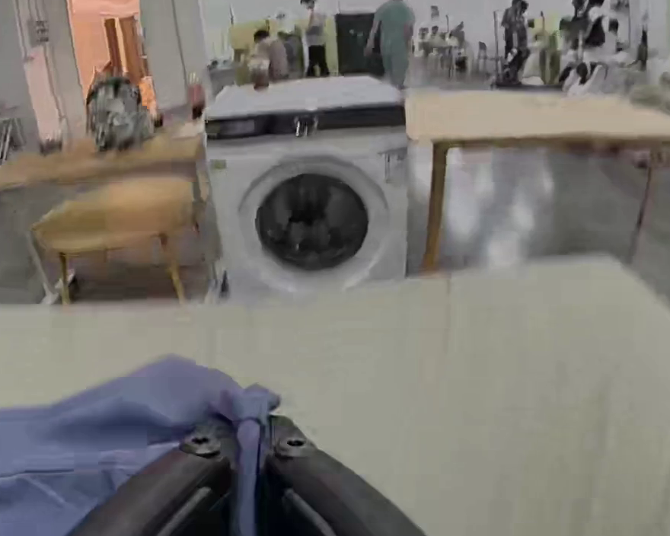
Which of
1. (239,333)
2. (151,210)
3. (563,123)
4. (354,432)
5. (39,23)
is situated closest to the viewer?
(354,432)

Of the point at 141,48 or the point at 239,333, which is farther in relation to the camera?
the point at 141,48

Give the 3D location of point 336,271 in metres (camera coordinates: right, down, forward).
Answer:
(0.007, 0.011, 1.421)

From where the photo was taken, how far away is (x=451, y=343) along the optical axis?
0.681 metres

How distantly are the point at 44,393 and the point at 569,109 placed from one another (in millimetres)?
1949

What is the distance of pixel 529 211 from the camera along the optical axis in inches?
104.46

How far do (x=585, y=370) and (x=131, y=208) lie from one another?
5.360 feet

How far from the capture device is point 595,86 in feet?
10.921

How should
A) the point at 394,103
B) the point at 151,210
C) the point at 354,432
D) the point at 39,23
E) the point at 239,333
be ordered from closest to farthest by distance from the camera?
1. the point at 354,432
2. the point at 239,333
3. the point at 394,103
4. the point at 151,210
5. the point at 39,23

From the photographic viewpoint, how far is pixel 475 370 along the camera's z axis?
2.048 feet

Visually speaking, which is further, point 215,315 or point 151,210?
point 151,210

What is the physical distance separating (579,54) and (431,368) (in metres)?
4.108

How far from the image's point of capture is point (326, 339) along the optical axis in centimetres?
70.5

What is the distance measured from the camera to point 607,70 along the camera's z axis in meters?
3.180

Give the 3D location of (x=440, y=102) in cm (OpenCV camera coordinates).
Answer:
(44.1, -64.4, 163.0)

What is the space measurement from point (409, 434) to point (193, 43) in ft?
19.654

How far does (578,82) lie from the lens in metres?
3.469

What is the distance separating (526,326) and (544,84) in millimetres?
6189

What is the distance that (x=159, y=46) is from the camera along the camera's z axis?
16.732 feet

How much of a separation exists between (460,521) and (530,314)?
41.6 centimetres

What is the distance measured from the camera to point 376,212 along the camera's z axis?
1323 mm

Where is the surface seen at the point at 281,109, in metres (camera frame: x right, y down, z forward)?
(-0.138, -0.434, 1.125)

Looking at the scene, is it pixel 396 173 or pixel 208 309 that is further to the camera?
pixel 396 173
